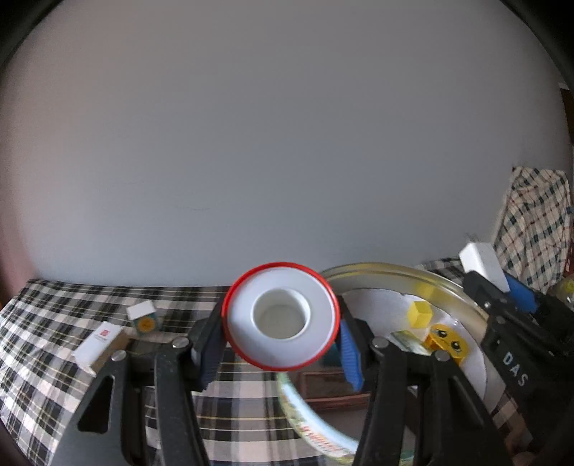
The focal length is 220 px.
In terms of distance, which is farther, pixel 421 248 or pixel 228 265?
pixel 421 248

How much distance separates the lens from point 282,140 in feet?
0.925

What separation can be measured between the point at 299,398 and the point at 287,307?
67 mm

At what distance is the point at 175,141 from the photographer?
0.261 metres

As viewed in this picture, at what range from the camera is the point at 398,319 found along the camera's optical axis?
25.9cm

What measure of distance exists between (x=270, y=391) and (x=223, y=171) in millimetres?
278

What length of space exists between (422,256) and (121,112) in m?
0.622

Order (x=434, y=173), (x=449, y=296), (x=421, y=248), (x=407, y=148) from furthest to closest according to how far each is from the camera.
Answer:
(x=421, y=248) > (x=434, y=173) > (x=407, y=148) > (x=449, y=296)

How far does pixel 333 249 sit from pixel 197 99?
0.315 metres

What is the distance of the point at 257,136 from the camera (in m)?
0.275

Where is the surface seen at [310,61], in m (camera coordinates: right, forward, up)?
(0.043, 0.233, 0.267)

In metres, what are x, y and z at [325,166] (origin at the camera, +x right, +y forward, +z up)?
(0.067, 0.303, 0.116)

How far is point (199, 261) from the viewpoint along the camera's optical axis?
0.335 meters

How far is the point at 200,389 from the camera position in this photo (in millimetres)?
64

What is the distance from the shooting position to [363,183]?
32.1cm

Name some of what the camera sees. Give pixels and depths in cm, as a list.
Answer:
- yellow cube (420,314): 22.9 cm
- round tin (412,277): 27.9 cm
- red-rimmed white spool (281,315): 10.4 cm

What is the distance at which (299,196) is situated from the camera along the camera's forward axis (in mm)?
317
